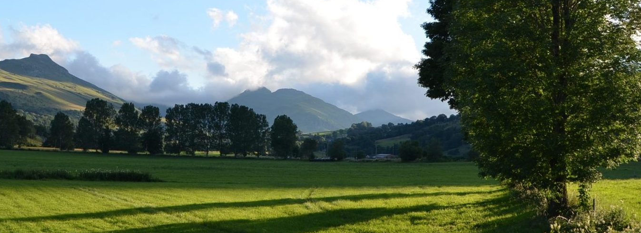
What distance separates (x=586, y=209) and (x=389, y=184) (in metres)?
34.9

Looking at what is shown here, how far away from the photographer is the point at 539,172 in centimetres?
2220

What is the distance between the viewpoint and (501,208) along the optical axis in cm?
2800

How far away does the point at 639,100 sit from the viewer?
2122 centimetres

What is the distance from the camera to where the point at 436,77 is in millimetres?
35374

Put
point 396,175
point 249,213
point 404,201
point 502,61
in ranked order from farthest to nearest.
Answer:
point 396,175
point 404,201
point 249,213
point 502,61

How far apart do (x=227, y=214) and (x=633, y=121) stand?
18802 millimetres

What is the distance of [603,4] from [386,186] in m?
32.7

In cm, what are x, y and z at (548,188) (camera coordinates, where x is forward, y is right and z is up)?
(2225, 937, -298)

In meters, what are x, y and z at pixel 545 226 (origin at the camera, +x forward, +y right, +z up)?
(21.52, 8.93, -4.36)

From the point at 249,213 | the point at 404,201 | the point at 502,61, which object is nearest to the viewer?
the point at 502,61

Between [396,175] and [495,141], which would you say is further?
[396,175]

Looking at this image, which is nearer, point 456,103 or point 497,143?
point 497,143

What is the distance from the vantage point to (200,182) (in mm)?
56795

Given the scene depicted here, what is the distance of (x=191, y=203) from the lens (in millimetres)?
32905

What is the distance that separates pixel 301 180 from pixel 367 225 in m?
40.9

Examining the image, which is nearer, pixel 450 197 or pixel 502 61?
pixel 502 61

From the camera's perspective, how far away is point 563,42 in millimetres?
22880

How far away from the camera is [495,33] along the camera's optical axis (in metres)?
23.0

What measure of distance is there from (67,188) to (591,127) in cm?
3982

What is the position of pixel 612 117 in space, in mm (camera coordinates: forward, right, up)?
(21255, 11404, -43)

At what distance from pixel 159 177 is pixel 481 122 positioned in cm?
4569

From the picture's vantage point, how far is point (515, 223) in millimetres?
22961
